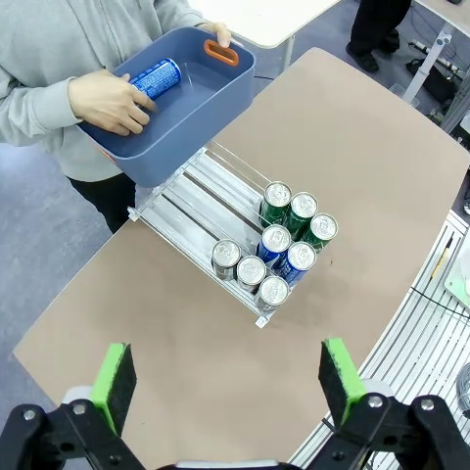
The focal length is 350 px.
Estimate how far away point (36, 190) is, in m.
1.780
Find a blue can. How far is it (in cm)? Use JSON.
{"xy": [162, 75], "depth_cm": 56.6}
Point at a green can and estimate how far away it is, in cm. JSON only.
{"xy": [277, 196], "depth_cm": 64.0}
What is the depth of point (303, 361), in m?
0.679
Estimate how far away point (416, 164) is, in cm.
83.8
